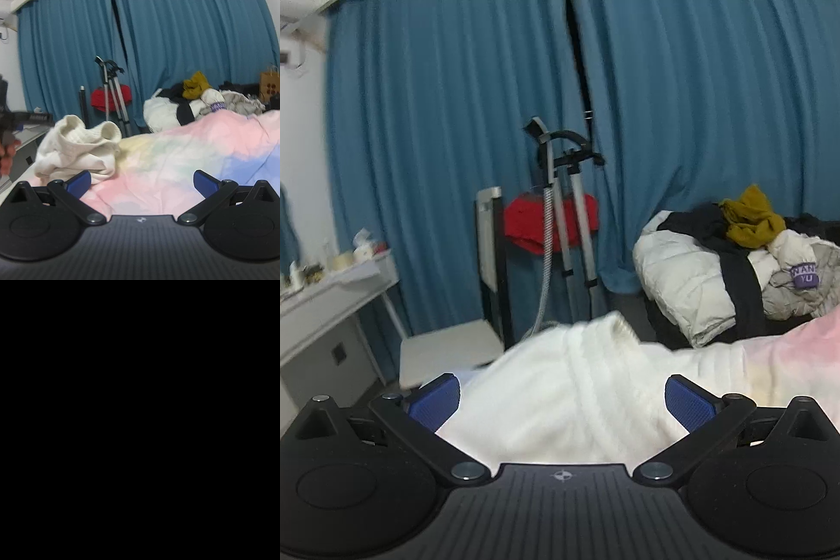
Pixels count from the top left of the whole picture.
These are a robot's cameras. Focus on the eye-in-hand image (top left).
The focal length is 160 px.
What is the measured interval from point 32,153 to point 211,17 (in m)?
2.480

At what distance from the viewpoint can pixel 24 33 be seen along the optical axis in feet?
4.558

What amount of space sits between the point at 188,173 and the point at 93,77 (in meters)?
1.464

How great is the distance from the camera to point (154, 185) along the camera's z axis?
0.347m

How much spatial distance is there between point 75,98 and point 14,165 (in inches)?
42.36

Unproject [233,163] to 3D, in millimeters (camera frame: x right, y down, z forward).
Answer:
(219, 57, 327)

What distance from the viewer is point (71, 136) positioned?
388mm

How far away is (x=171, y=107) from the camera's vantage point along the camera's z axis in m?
1.034

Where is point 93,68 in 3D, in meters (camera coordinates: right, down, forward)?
(-0.481, -0.724, 1.459)

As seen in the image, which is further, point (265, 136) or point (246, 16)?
point (246, 16)

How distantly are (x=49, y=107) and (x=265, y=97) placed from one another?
2236 millimetres

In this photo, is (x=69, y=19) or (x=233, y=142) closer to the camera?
(x=233, y=142)

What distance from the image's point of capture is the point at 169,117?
965 mm

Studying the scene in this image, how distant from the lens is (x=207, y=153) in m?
0.392

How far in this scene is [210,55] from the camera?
1143 millimetres

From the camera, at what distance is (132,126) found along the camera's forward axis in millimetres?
1467

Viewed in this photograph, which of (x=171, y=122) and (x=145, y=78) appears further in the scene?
(x=145, y=78)
